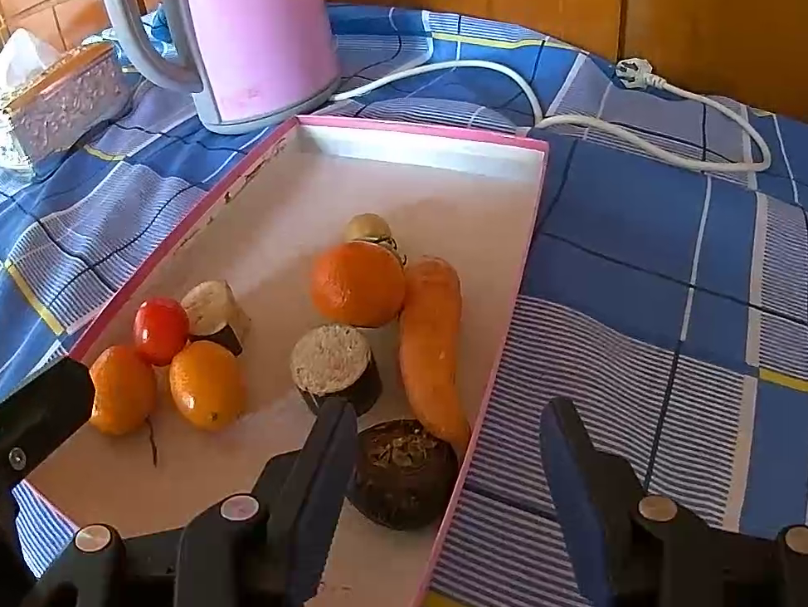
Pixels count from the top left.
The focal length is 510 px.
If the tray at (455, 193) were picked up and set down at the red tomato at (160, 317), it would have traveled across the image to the left.
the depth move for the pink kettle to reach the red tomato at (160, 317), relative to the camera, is closer
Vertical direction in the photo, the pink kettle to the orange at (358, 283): down.
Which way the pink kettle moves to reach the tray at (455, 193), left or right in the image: right.
